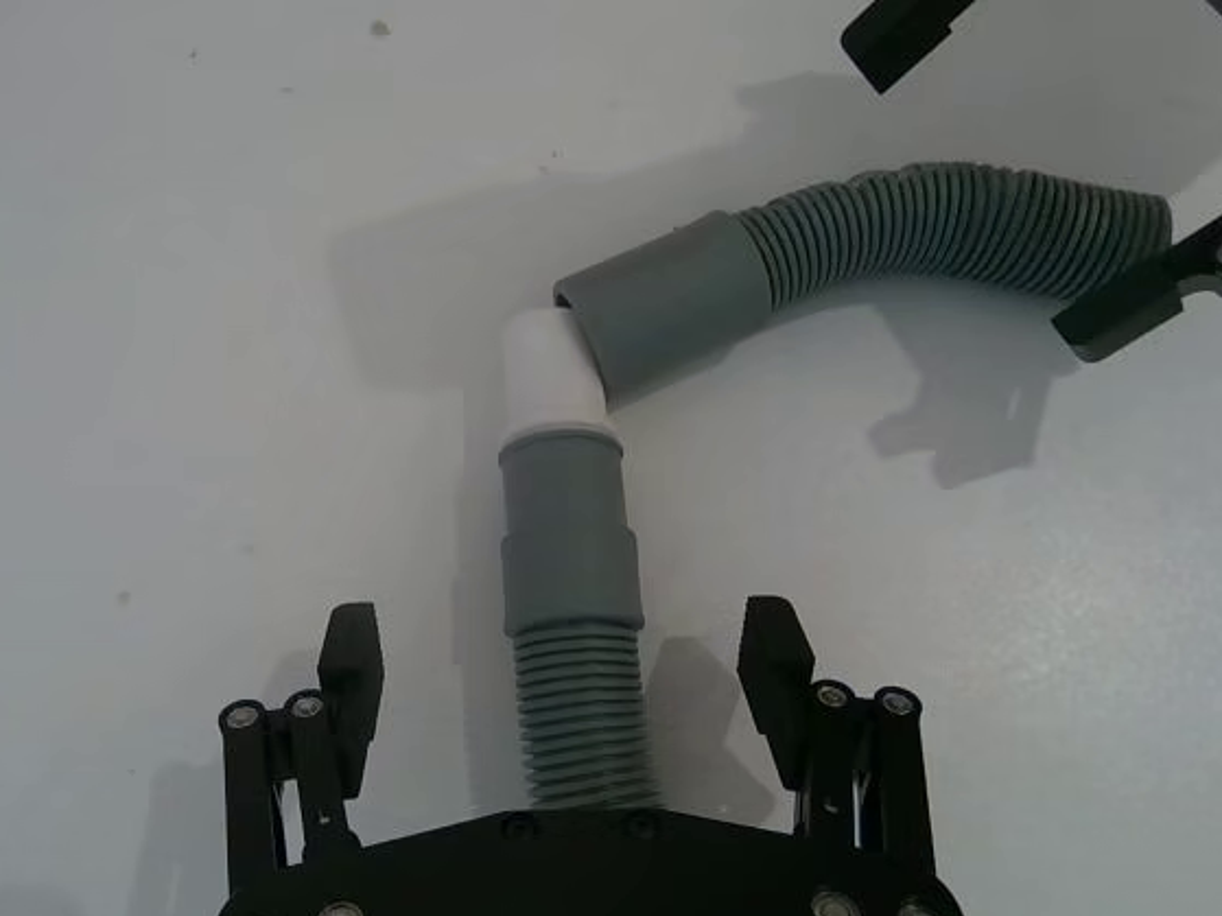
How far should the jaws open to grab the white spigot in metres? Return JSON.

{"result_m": 0.016}

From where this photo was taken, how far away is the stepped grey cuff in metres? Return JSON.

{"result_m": 0.128}

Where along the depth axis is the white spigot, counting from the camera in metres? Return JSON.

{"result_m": 0.143}

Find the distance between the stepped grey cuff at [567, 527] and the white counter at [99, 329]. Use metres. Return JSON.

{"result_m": 0.095}

